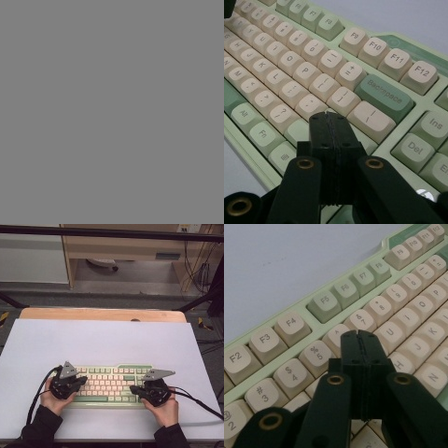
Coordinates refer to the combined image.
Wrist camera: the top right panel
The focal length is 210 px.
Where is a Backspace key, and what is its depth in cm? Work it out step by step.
Pixel: (384, 98)
Endpoints: (362, 81), (407, 112)
Size in the image = √((407 − 362)² + (112 − 81)²) = 55 px
Physical size ≈ 3.6 cm
Depth = focal length × physical size / size in the image = 210 × 3.6 / 55 = 13.7 cm
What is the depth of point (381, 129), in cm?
12.8
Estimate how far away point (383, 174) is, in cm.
6.3
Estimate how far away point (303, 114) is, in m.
0.146
